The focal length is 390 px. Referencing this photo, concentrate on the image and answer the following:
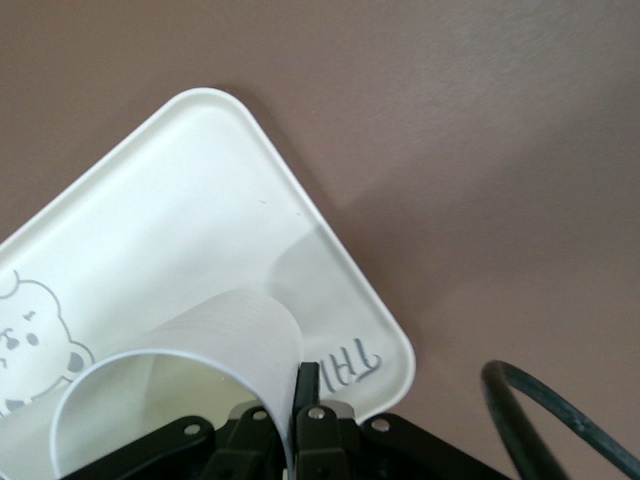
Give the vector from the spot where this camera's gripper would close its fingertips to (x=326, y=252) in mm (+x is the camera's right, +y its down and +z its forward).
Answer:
(13, -53, 64)

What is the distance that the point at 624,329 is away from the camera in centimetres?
21.7

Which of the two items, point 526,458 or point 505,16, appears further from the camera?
point 505,16

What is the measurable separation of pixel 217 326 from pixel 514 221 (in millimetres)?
169

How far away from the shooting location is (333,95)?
0.21 m

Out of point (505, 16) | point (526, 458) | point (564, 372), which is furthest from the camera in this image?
point (564, 372)

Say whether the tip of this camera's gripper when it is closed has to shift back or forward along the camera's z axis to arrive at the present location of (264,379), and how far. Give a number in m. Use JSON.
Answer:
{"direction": "back", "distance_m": 0.044}

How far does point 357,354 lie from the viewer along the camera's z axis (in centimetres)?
23.6

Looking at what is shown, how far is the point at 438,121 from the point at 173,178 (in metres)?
0.16

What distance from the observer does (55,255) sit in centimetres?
25.1

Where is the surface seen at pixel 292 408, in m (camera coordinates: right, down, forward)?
(-0.010, 0.057, 0.132)

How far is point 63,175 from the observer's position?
24.4cm

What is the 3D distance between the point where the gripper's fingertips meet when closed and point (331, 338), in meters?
0.07

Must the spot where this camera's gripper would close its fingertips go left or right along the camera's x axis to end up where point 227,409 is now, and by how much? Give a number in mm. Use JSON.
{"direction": "left", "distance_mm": 33}

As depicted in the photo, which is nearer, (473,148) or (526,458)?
(526,458)

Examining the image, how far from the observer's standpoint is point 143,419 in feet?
0.50

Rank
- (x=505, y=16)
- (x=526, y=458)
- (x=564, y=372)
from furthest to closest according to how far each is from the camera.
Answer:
(x=564, y=372), (x=505, y=16), (x=526, y=458)

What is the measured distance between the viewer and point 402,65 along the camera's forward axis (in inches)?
8.19

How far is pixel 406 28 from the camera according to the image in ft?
0.67

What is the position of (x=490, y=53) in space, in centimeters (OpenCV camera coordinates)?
(8.8, -9.9, 20.2)

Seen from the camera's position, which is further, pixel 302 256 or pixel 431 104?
pixel 302 256

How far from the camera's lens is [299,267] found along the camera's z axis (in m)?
0.23

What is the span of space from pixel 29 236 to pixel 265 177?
6.26 inches

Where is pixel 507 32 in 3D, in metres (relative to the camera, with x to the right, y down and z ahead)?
(0.096, -0.109, 0.199)

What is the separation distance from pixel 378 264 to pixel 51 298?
0.22 m

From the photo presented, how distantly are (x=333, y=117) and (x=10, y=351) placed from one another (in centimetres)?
27.4

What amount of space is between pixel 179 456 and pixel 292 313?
5.47 inches
